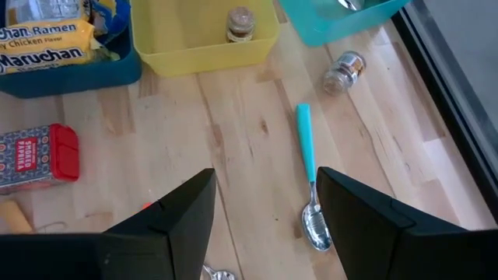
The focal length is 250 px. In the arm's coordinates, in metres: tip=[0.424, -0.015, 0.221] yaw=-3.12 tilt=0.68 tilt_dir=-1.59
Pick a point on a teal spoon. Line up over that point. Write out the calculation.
Teal spoon: pixel (308, 152)
Where the gripper would land: (249, 208)
Gap right in the picture ~ 0.080 m
Gap up in the picture ~ 0.073 m
Picture right, in the arm's axes = (cos(yaw), sin(yaw)) = (cos(-3.12), sin(-3.12)) = (-1.000, -0.022)
Picture up, in the arm's axes = (-sin(yaw), cos(yaw)) = (0.022, -1.000)
Move = gap right * picture right + gap up * picture up = 0.080 * (-1.000, -0.022) + 0.073 * (0.022, -1.000) = (-0.078, -0.075) m
New position = tip + move = (0.424, -0.015) + (-0.078, -0.075) = (0.346, -0.090) m
Length of the move = sqrt((-0.078)**2 + (-0.075)**2) = 0.108 m
Already lined up (within 0.02 m)? 0.108 >= 0.02, so no
